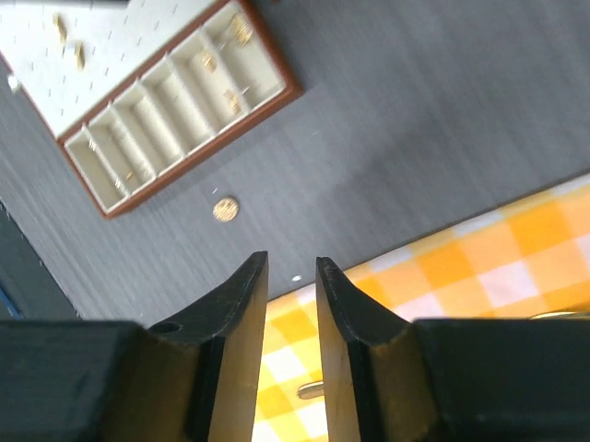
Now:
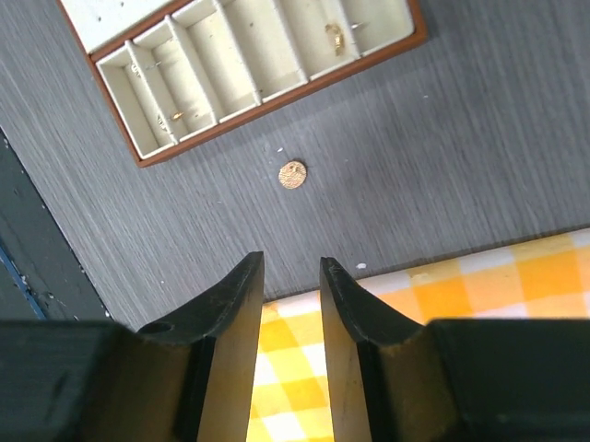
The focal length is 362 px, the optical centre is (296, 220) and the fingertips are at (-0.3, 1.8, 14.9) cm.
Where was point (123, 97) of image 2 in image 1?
[88, 167]
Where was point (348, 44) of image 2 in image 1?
[241, 104]
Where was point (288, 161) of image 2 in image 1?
[221, 198]
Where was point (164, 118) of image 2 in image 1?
[118, 179]
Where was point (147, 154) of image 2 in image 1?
[109, 208]
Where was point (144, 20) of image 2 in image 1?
[94, 107]
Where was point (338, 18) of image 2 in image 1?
[231, 88]
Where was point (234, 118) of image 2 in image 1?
[171, 170]
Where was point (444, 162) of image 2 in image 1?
[342, 182]
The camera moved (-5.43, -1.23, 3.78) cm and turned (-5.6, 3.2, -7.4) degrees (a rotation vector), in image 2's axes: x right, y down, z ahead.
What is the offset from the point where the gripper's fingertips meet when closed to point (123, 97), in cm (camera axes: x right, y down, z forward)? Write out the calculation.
Match in image 1: (88, 167)
Lens distortion: small
With the camera's turn undone = (88, 167) rotated by (5.6, -3.2, 7.4) degrees = (66, 98)
Disparity in x = 66 - 123 = -57 px
Pixels from centre = 66 - 296 = -230 px
Depth = (focal length * move right - pixels from centre * move ahead) / disparity = (362 * (-5.43) - (-230) * 3.78) / (-57) = (-1965.66 - (-869.4)) / (-57) = -1096.26 / (-57) = 19.2 cm
Right of the camera ≈ -9.3 cm
Down from the camera ≈ -6.7 cm
From the fingertips = (right, down, depth) - fingertips = (-9.3, -6.7, 19.2) - (-0.3, 1.8, 14.9) = (-9.0, -8.5, 4.3) cm
Between the fingers? no
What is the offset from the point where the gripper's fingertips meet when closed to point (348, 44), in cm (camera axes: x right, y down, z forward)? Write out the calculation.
Match in image 1: (241, 104)
Lens distortion: small
With the camera's turn undone = (241, 104) rotated by (5.6, -3.2, 7.4) degrees = (236, 55)
Disparity in x = 236 - 348 = -112 px
Pixels from centre = 236 - 296 = -60 px
Depth = (focal length * move right - pixels from centre * move ahead) / disparity = (362 * (-5.43) - (-60) * 3.78) / (-112) = (-1965.66 - (-226.8)) / (-112) = -1738.86 / (-112) = 15.5 cm
Right of the camera = (x - centre x) * depth / focal length = (348 - 296) * 15.5 / 362 = 2.2 cm
Down from the camera = (y - centre y) * depth / focal length = (44 - 220) * 15.5 / 362 = -7.5 cm
From the fingertips = (right, down, depth) - fingertips = (2.2, -7.5, 15.5) - (-0.3, 1.8, 14.9) = (2.5, -9.3, 0.6) cm
Between the fingers? no
